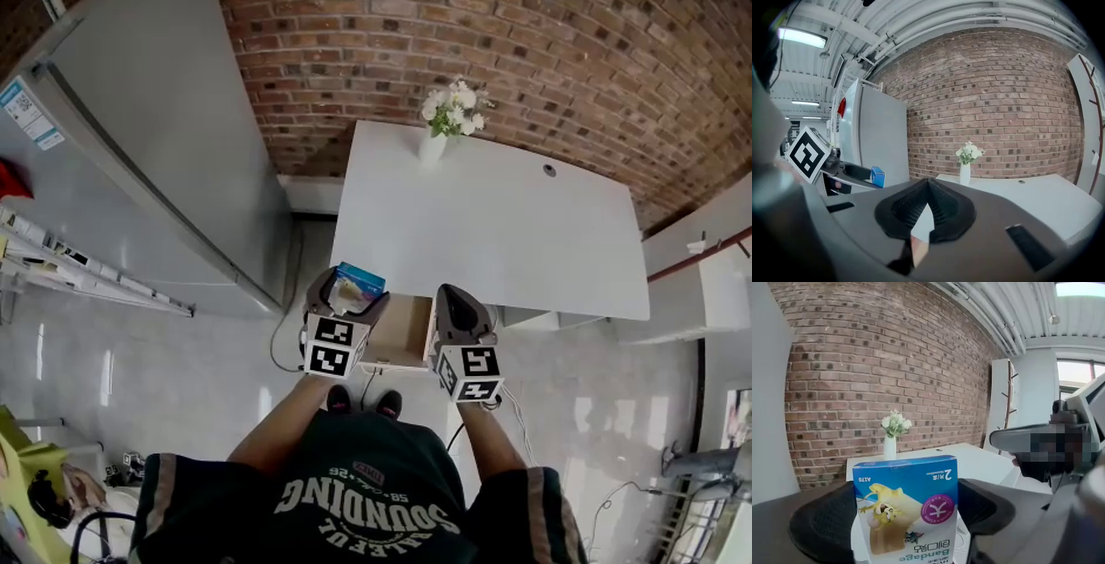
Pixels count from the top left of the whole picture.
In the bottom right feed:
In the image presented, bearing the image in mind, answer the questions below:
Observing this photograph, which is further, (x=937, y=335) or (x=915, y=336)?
(x=937, y=335)

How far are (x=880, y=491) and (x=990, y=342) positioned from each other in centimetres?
240.7

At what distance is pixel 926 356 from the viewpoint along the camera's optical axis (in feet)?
2.800

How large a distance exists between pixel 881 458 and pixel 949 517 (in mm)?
705

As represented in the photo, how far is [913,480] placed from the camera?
7.3cm

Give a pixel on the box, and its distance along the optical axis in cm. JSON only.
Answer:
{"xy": [906, 497], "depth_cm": 7.0}

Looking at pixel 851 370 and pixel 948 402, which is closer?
pixel 851 370

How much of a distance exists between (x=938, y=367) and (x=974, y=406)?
0.730 meters

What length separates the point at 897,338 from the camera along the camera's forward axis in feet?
2.205

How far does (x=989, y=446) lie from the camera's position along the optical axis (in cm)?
157.5

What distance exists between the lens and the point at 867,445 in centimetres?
66.2

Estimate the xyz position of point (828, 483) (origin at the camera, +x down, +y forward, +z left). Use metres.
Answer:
(0.414, 0.504, 0.665)

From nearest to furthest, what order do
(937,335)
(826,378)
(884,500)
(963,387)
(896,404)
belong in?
(884,500)
(826,378)
(896,404)
(937,335)
(963,387)

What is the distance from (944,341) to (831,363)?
0.977 meters

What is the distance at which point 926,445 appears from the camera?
39.17 inches

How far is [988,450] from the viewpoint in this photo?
5.187ft

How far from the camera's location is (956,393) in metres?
1.140

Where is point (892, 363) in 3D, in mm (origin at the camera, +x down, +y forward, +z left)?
(-416, 688, 236)
